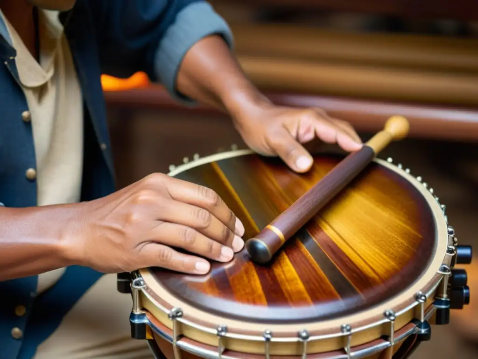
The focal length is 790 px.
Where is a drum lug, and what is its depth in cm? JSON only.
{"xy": [421, 320], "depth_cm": 77.7}
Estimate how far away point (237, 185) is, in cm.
94.4
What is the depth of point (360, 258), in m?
0.811
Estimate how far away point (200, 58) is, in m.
1.094
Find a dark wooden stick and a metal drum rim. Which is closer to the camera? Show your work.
Dark wooden stick: pixel (321, 193), depth ≈ 87.3 cm
Metal drum rim: pixel (320, 326), depth ≈ 72.7 cm
Compare the depths: 72.7 < 87.3
Closer: metal drum rim
